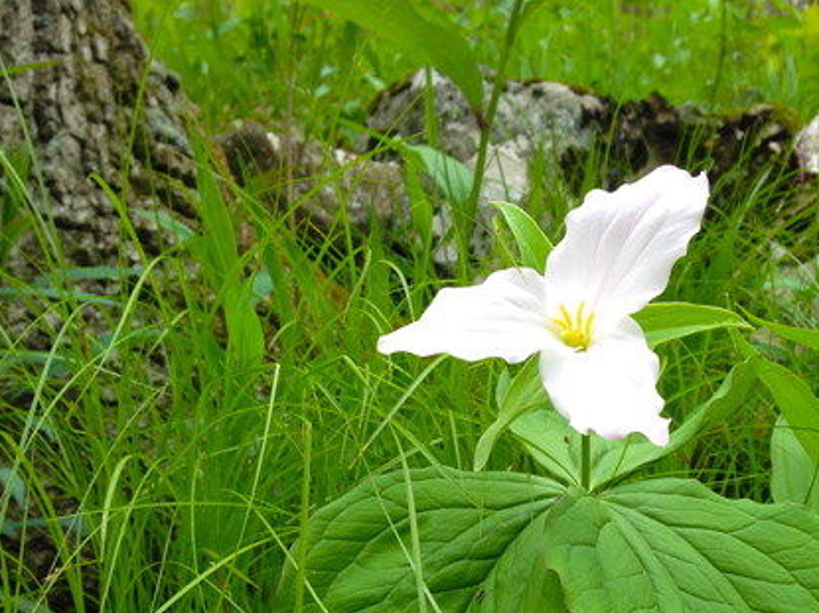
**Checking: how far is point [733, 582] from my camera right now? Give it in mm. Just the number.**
321

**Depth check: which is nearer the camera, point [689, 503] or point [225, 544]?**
point [689, 503]

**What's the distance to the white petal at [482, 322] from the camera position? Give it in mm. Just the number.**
300

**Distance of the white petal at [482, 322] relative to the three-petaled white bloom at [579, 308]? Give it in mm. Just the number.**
25

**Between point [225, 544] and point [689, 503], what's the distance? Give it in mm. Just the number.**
152

